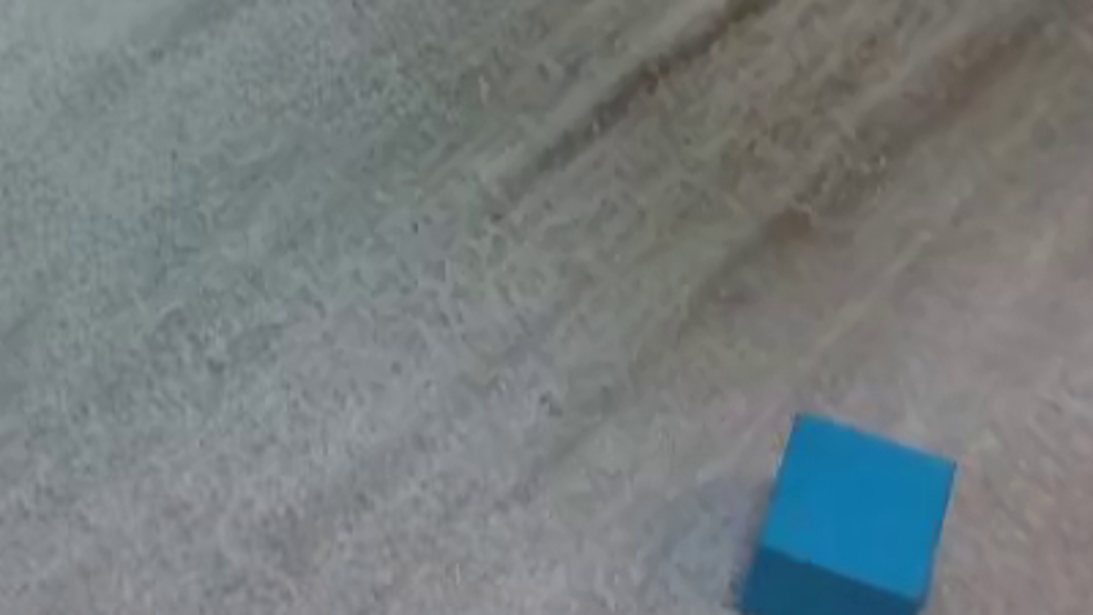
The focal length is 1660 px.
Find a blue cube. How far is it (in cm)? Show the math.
Pixel: (840, 578)
Edge pixels: (770, 513), (933, 567)
Apparent size = sqrt((933 - 770)^2 + (567 - 513)^2) = 172 px
Physical size ≈ 3.6 cm
Depth = focal length * physical size / apparent size = 1660 * 3.6 / 172 = 34.7 cm
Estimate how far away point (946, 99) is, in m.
0.463
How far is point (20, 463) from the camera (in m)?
0.425
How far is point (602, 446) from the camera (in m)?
0.411
